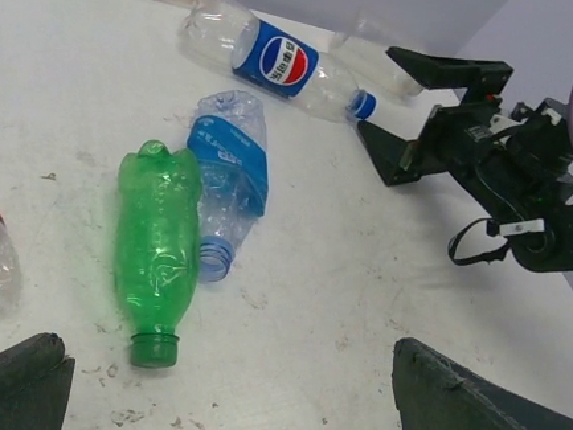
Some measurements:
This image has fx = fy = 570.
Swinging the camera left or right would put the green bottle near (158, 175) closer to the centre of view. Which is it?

Left

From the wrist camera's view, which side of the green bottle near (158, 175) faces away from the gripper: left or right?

Left

